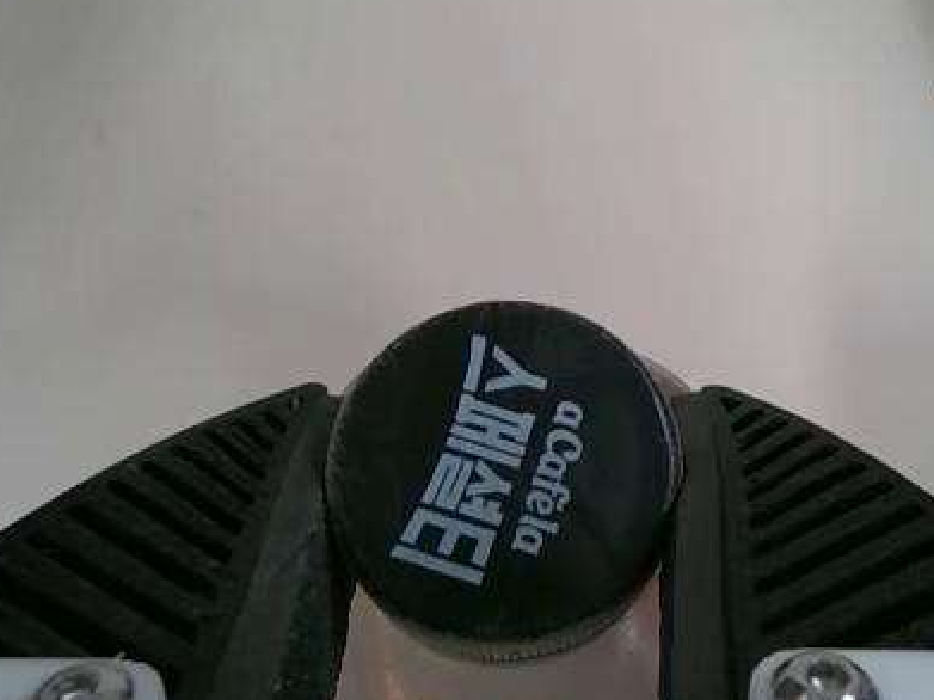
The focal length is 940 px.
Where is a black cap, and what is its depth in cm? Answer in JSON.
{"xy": [505, 457], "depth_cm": 10.7}
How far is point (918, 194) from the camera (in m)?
0.322
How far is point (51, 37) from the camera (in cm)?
30.8
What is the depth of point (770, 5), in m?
0.347
